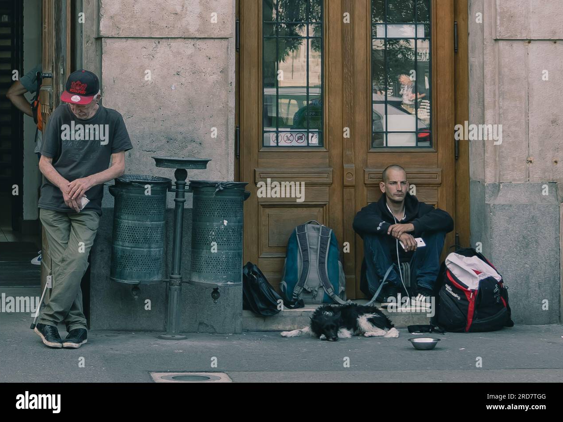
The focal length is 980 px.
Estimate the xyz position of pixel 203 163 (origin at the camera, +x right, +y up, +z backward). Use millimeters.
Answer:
(-613, 373, -7671)

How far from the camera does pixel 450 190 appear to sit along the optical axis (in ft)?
29.6

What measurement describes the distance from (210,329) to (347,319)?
115cm

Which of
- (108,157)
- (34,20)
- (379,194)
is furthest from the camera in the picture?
(34,20)

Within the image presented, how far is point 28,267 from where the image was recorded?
37.2 ft

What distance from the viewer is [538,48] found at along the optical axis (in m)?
8.56

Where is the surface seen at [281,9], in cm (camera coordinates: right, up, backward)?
(0, 182, -883)

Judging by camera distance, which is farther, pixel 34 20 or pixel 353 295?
pixel 34 20

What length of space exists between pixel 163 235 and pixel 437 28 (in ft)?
10.6

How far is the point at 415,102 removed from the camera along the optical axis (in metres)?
9.01

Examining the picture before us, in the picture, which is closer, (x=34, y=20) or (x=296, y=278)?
(x=296, y=278)

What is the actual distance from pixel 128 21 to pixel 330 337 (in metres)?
3.09

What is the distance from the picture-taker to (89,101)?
7.33 metres

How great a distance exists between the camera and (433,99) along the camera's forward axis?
9001 millimetres

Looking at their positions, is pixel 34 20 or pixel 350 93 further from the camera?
pixel 34 20

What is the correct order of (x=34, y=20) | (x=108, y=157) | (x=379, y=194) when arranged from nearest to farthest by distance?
(x=108, y=157) → (x=379, y=194) → (x=34, y=20)

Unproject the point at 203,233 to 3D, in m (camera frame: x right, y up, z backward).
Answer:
(-0.62, -0.18, -7.75)

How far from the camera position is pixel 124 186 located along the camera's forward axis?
7605 millimetres

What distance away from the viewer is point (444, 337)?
321 inches

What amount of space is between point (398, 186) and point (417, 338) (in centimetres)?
144

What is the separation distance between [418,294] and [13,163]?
27.1 feet

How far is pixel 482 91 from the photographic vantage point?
866cm
